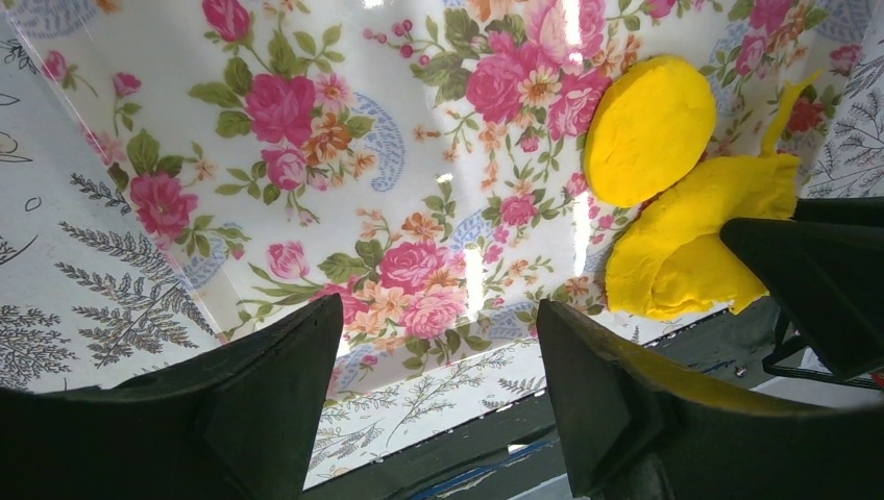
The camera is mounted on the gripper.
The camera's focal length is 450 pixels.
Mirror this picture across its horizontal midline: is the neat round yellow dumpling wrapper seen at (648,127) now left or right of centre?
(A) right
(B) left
(A) right
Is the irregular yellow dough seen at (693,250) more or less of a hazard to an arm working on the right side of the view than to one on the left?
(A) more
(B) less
(A) more
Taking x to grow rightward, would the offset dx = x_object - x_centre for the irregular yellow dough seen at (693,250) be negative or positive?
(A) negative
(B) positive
(B) positive
